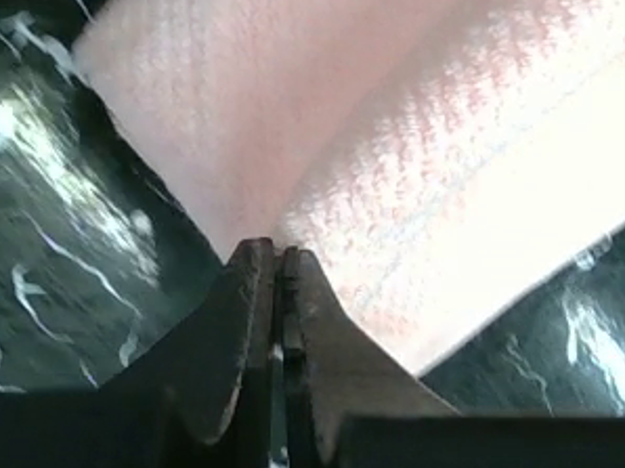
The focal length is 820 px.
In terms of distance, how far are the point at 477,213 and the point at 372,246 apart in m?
0.10

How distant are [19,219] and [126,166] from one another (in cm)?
3.3

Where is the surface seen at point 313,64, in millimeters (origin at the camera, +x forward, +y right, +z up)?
(213, 0, 45)

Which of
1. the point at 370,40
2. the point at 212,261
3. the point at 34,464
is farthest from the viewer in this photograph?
the point at 212,261

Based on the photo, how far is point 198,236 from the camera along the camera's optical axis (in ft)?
0.80

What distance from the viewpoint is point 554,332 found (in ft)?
0.94

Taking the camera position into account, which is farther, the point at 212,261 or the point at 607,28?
the point at 212,261

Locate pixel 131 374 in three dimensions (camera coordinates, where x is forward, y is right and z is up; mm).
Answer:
(89, -19, -15)

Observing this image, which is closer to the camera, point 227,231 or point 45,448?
point 45,448

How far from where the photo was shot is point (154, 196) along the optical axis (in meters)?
0.23

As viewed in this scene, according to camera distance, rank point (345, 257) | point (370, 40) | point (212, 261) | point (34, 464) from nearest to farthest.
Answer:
point (34, 464) < point (345, 257) < point (370, 40) < point (212, 261)

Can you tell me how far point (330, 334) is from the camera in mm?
100

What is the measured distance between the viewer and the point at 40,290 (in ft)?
0.78

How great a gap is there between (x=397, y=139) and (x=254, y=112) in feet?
0.21

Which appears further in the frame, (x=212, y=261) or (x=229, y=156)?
(x=212, y=261)

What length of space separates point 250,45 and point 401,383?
143 mm

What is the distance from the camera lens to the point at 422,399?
0.09 metres

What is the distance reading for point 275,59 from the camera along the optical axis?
0.697ft

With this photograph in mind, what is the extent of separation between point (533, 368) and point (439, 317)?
5.2 centimetres

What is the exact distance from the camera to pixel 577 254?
0.904ft

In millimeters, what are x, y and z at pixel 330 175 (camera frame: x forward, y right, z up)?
(161, 3, 12)

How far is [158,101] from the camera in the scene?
21.2cm

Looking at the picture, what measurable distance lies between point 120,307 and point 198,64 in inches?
3.15
